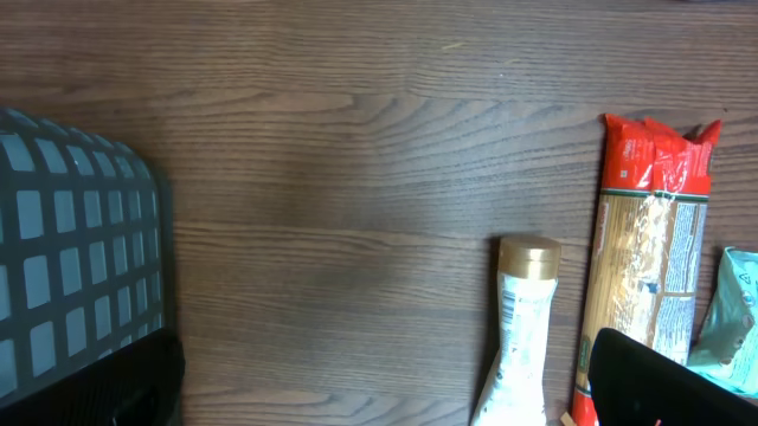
Horizontal and vertical move so the jaws point at the teal packet near x=723, y=360?

Right 0.290 m and down 0.181 m

Teleop check — nudging the hand 0.39 m forward, would it still be short of the teal packet near x=723, y=360?

Nope

